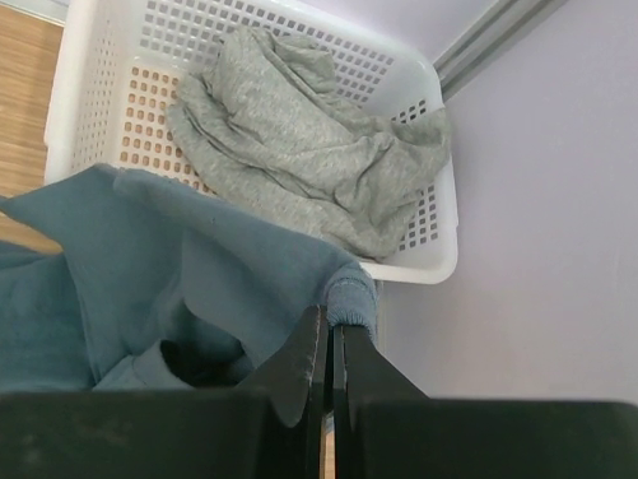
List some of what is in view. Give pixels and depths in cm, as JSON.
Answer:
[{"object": "grey-green t-shirt", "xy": [301, 145], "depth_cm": 47.0}]

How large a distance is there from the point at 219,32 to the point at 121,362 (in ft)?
1.09

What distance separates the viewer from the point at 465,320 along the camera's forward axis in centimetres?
46.7

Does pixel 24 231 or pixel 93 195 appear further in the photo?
pixel 24 231

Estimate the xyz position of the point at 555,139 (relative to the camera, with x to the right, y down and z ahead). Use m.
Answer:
(0.201, -0.085, 0.416)

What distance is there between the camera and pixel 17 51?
0.46 m

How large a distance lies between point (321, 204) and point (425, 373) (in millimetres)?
201

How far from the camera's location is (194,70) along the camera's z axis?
0.52 metres

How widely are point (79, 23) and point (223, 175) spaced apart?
166 millimetres

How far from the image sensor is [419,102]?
547mm

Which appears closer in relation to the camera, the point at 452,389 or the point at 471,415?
the point at 471,415

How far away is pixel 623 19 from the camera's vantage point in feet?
1.25

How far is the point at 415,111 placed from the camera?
21.57 inches

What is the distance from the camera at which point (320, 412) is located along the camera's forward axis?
78 mm

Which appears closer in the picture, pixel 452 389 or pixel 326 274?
pixel 326 274

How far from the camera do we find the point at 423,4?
486 mm

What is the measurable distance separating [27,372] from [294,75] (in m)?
0.35

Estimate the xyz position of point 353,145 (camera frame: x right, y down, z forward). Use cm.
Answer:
(3.4, -9.1, 49.0)
